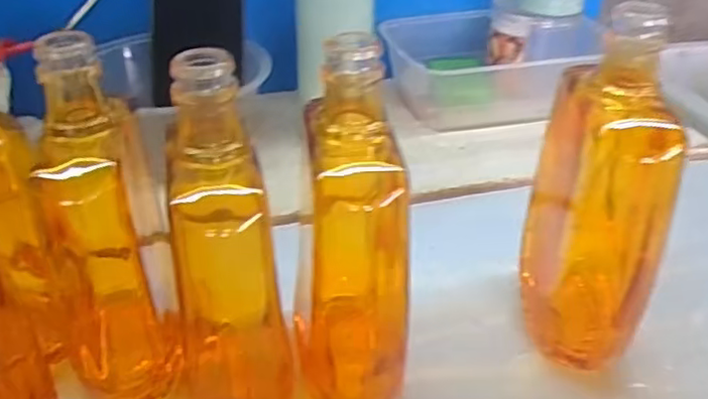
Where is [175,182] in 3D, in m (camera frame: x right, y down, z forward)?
(-0.076, -0.007, 0.279)

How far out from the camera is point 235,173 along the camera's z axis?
0.29 m

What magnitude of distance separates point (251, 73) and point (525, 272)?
0.926ft

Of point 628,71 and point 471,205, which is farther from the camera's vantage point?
point 471,205

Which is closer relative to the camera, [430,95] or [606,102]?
[606,102]

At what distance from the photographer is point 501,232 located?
1.617 ft

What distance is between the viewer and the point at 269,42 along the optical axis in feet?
1.87

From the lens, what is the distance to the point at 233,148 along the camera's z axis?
0.28m

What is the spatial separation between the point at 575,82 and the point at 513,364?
0.16 meters

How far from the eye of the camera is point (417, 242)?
0.48 meters

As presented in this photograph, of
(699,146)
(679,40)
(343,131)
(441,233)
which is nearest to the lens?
(343,131)

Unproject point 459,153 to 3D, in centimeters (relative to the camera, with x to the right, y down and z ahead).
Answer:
(9.2, -4.0, 58.6)

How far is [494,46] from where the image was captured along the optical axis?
646 mm

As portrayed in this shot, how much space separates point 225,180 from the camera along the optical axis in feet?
0.93

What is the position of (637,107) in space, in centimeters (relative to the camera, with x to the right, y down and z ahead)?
(13.9, -4.5, 33.2)

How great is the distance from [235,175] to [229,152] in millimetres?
11

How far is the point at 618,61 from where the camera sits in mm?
330

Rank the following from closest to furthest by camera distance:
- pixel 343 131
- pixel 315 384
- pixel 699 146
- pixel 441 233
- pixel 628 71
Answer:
pixel 343 131
pixel 628 71
pixel 315 384
pixel 441 233
pixel 699 146

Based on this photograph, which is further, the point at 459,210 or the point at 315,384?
the point at 459,210

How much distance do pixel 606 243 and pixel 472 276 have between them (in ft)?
0.49

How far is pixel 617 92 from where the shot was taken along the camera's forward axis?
0.34 metres

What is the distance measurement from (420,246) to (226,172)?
0.737 ft

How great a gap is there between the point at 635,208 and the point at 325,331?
0.17m
